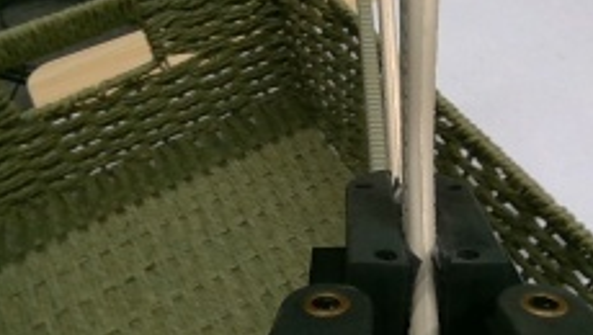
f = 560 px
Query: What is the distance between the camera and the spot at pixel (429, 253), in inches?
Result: 3.4 inches
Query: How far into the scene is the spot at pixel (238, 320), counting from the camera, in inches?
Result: 12.3 inches
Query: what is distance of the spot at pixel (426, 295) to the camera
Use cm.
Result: 8.4 centimetres
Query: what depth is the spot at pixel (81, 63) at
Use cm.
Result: 48.8 centimetres
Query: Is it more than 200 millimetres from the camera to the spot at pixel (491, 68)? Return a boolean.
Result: true
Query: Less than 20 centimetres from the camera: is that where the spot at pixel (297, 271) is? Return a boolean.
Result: false
